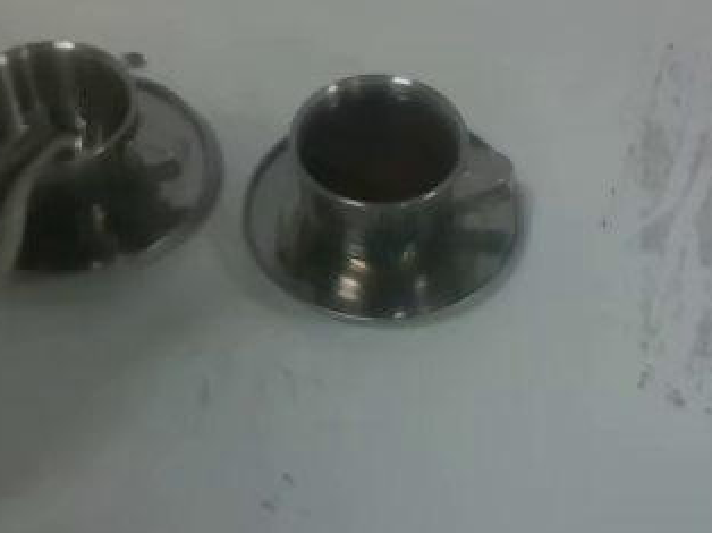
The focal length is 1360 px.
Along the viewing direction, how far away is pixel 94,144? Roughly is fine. It's about 47 cm away.
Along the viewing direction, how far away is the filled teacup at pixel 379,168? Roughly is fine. It's about 45 cm away.
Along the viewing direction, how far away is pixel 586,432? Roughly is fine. It's about 42 cm away.
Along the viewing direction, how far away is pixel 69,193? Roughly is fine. It's about 44 cm away.
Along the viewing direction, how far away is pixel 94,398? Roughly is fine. It's about 42 cm away.
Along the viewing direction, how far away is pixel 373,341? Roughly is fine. It's about 44 cm away.
